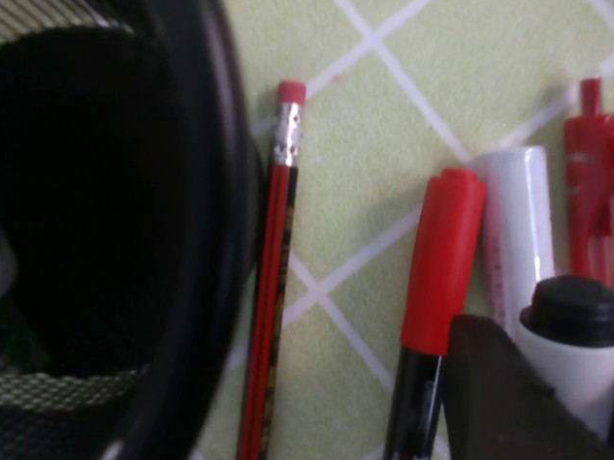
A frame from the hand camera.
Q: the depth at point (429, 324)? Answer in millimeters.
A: 126 millimeters.
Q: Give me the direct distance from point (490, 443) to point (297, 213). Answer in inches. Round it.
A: 3 inches.
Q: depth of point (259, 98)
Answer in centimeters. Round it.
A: 14 centimeters.
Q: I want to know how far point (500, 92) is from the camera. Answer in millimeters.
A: 139 millimeters.
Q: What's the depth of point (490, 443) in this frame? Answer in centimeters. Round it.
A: 7 centimeters.
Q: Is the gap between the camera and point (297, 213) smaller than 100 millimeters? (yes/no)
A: No.
